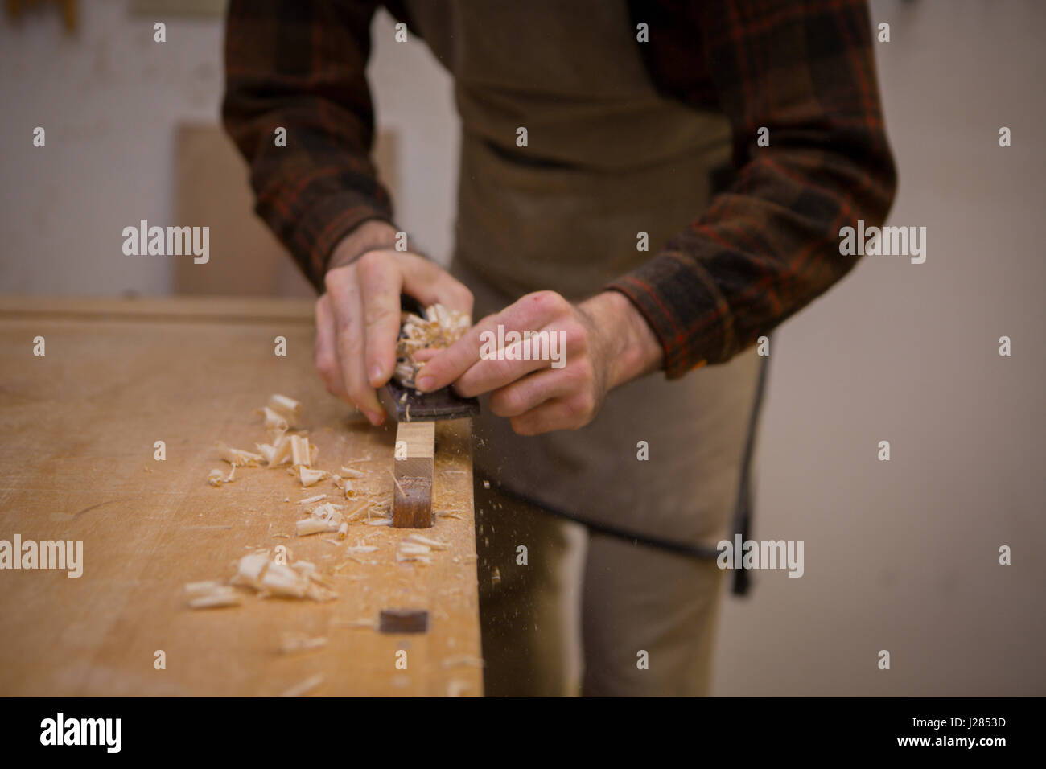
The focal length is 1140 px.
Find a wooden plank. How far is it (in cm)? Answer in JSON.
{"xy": [413, 474], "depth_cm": 97.1}
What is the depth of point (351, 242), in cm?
128.4
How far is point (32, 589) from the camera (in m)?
0.859
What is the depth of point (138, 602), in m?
0.843
